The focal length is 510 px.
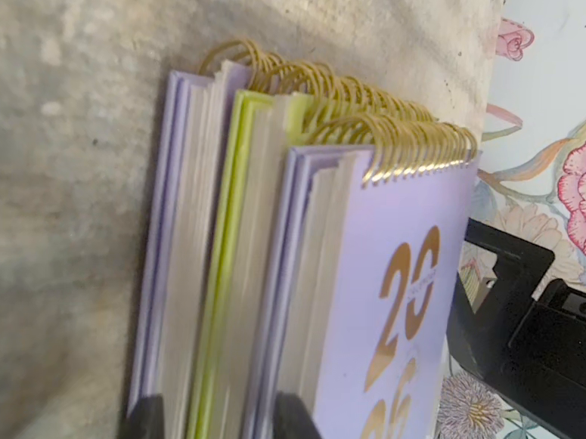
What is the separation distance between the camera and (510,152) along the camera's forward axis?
69.2cm

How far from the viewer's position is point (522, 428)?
0.714 meters

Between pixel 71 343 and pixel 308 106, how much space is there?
0.213ft

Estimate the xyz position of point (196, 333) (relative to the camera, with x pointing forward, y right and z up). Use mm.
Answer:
(108, -21, -22)

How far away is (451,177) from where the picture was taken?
0.590ft

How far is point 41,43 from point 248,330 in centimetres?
6.3

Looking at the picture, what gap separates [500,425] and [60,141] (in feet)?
2.444

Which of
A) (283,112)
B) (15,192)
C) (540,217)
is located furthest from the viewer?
(540,217)

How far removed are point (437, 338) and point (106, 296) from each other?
14.3cm

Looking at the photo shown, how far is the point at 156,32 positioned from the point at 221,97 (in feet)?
0.062

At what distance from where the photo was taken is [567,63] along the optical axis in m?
0.661

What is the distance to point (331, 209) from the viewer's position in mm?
101

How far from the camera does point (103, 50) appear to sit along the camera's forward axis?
0.087 metres

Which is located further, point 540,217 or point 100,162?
point 540,217

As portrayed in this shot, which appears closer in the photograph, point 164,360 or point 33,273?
point 33,273

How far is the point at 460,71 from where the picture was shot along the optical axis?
42.6cm

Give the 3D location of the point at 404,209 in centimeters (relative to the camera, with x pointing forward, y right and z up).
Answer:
(13.6, 2.7, 0.3)

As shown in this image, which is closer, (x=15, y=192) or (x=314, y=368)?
(x=15, y=192)

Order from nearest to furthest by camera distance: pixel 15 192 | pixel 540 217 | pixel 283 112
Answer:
pixel 15 192
pixel 283 112
pixel 540 217

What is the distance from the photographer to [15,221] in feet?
0.259

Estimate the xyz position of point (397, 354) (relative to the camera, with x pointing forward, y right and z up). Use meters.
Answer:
(0.161, 0.029, -0.035)

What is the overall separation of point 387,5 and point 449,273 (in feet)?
0.377

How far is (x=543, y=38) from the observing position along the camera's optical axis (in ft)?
2.190
